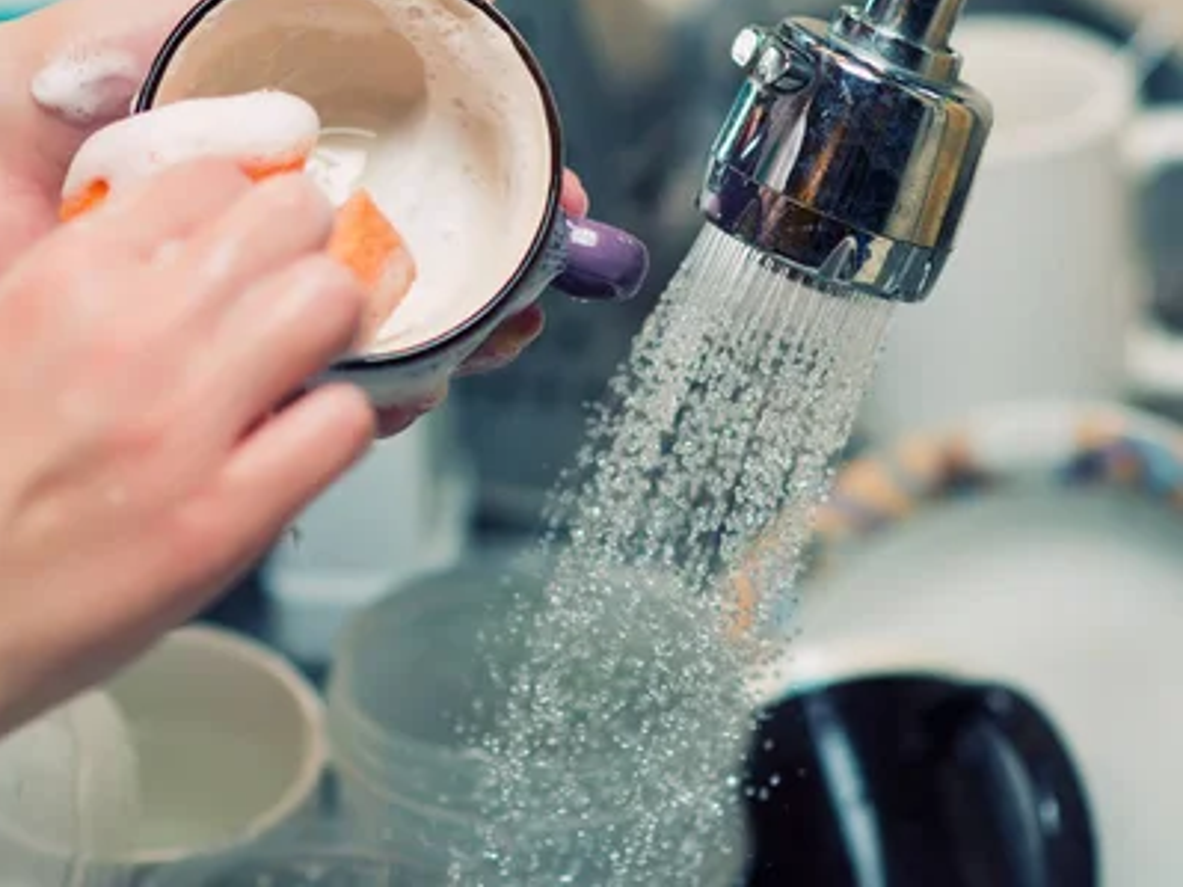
Can you measure the surface at (x=911, y=28) to the orange sponge at (x=345, y=241), in cm? A rough figure will do.
My estimate is 12 centimetres.
How far off is the orange sponge at (x=345, y=241) from whoever took this picture, in cm? A rough figure will do.
About 60 centimetres from the camera.
How far is the surface at (x=911, y=28) from me, looking through this camera, in cm? A rough figure will do.
Somewhere near 61 centimetres.
How far does the camera sit from the surface at (x=716, y=360), in cm? A rough figure will do.
65 centimetres from the camera.
Determine whether the surface at (x=935, y=538) is located at a distance greater than 38 centimetres from the camera. (Y/N)
Y.
Tell me the distance between the camera and the surface at (x=16, y=553). (Unit: cm) A rough figure will do.
Roughly 54 centimetres from the viewpoint.
